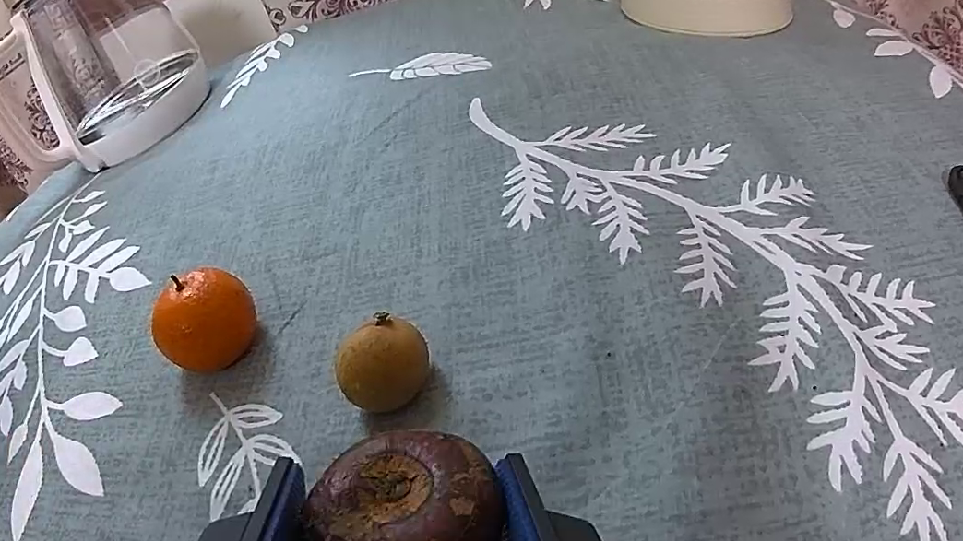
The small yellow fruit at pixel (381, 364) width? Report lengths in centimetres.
About 2.8 centimetres across.
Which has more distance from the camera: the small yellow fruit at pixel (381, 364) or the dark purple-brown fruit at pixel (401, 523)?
Looks like the small yellow fruit.
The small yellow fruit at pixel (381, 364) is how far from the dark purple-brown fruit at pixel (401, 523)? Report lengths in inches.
That's roughly 2.5 inches.
